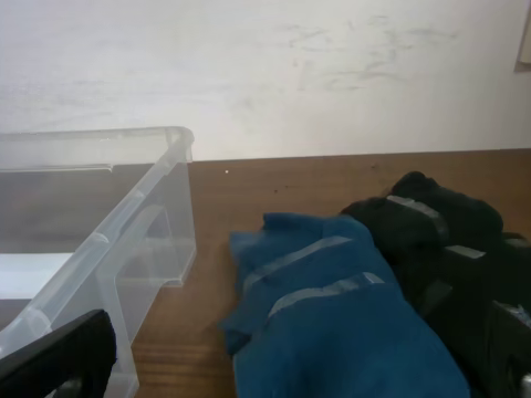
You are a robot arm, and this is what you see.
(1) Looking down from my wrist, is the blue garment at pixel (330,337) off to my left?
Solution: No
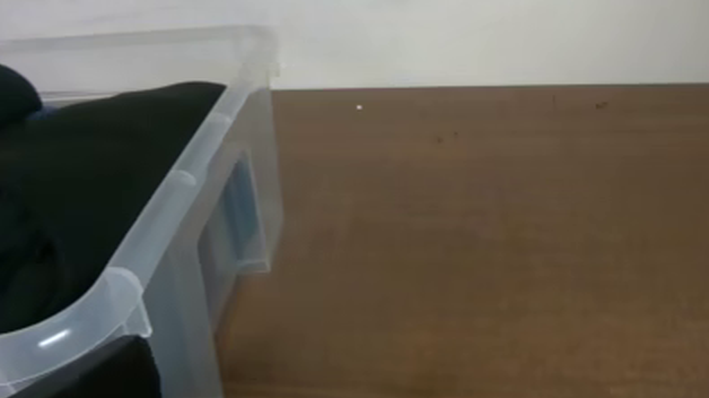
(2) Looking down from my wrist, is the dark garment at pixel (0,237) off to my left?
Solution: Yes
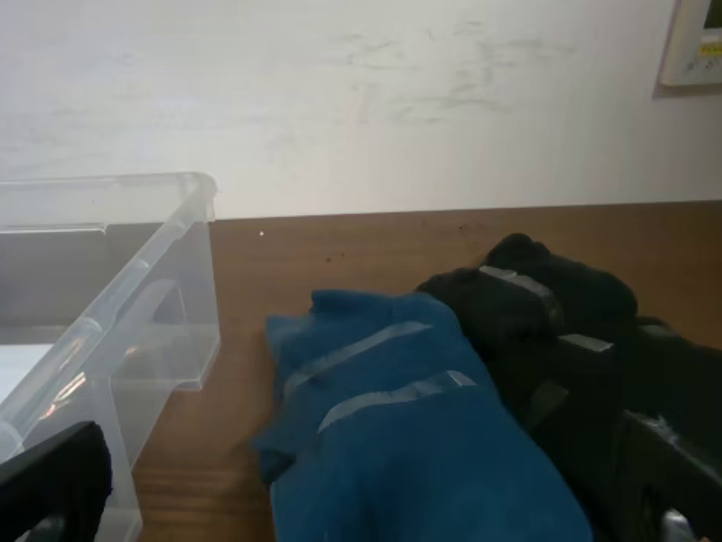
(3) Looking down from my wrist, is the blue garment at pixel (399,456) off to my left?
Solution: No
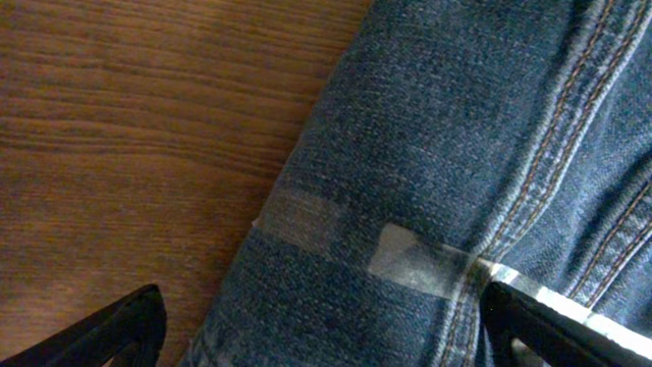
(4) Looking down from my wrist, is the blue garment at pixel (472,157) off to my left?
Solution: No
